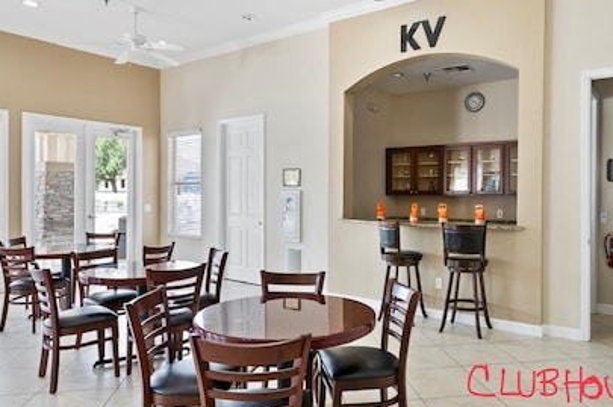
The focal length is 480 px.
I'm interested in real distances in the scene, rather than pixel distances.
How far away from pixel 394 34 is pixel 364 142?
2.38 m

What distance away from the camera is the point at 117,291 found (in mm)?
4693

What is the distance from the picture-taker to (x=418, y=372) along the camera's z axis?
3.65 m

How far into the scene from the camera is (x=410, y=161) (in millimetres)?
7979

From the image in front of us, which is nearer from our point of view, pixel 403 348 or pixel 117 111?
pixel 403 348

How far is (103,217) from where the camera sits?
7831mm

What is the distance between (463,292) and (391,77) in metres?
3.52

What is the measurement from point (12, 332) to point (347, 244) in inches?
138

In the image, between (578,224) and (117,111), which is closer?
(578,224)

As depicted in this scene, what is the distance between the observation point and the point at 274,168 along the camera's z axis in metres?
6.77

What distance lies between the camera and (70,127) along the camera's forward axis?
7404mm

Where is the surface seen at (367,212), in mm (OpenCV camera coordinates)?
(990, 141, 7715)

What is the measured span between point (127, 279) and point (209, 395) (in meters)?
2.09

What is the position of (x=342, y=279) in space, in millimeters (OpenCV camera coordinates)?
(461, 919, 5927)

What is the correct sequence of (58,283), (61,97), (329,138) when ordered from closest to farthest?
(58,283) → (329,138) → (61,97)

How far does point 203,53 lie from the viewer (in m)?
7.72

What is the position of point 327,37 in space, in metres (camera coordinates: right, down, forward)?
(0.28, -2.12, 6.09)

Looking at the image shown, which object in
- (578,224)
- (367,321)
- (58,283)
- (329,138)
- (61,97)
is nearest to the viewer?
(367,321)

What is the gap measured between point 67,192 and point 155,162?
59.3 inches

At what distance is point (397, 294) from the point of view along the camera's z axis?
2791 millimetres

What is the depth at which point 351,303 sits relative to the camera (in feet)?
9.54

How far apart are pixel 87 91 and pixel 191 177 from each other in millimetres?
1962
